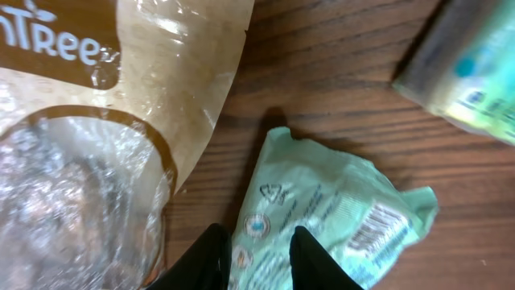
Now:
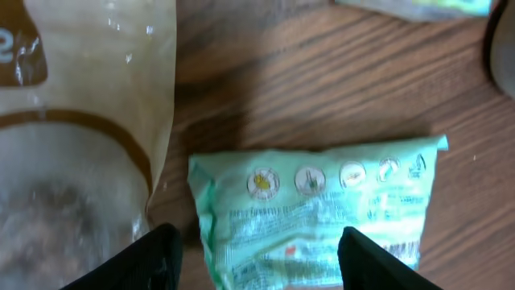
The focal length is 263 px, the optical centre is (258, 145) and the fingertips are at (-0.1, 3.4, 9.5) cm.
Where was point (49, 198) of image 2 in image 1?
[91, 178]
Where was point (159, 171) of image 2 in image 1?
[184, 179]
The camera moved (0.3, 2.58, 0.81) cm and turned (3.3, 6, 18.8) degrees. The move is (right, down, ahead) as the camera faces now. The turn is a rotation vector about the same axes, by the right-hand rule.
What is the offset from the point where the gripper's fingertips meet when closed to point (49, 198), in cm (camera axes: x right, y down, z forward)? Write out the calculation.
In image 1: (91, 178)
Lens distortion: small
Corrected for the turn = (91, 178) rotated by (-3.3, -6, -18.8) degrees = (71, 258)
Disparity in y = 258 - 198 = 60 px
Pixels from centre = 258 - 145 = 113 px
Depth = (focal length · move down - pixels from centre · move ahead) / disparity = (263 · 2.58 - 113 · 0.81) / 60 = (678.54 - 91.53) / 60 = 587.01 / 60 = 9.8 cm
Right of the camera = (x - centre x) · depth / focal length = (49 - 258) · 9.8 / 263 = -7.8 cm
Down from the camera = (y - centre y) · depth / focal length = (198 - 145) · 9.8 / 263 = 2.0 cm
From the fingertips = (right, down, depth) - fingertips = (-7.8, 2.0, 9.8) - (-0.1, 3.4, 9.5) = (-7.7, -1.4, 0.3) cm
Would the fingertips close on that exact spot? no
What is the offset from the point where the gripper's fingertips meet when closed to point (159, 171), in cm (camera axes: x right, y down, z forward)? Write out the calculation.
In image 1: (184, 179)
Lens distortion: small
Corrected for the turn = (184, 179) rotated by (-3.3, -6, -18.8) degrees = (171, 223)
Disparity in y = 223 - 171 = 52 px
Pixels from centre = 223 - 145 = 78 px
Depth = (focal length · move down - pixels from centre · move ahead) / disparity = (263 · 2.58 - 78 · 0.81) / 52 = (678.54 - 63.18) / 52 = 615.36 / 52 = 11.8 cm
Right of the camera = (x - centre x) · depth / focal length = (159 - 258) · 11.8 / 263 = -4.4 cm
Down from the camera = (y - centre y) · depth / focal length = (171 - 145) · 11.8 / 263 = 1.2 cm
From the fingertips = (right, down, depth) - fingertips = (-4.4, 1.2, 11.8) - (-0.1, 3.4, 9.5) = (-4.3, -2.2, 2.3) cm
Would the fingertips close on that exact spot? no
